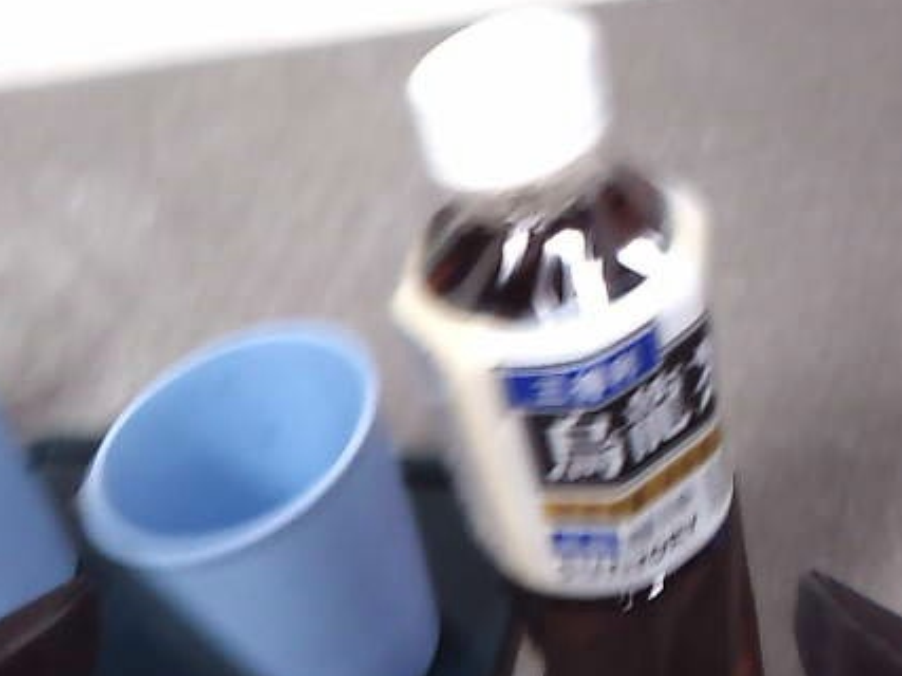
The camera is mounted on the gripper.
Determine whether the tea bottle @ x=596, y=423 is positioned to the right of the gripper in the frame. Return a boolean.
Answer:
true
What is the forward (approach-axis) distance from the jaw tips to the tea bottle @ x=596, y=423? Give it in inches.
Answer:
2.2
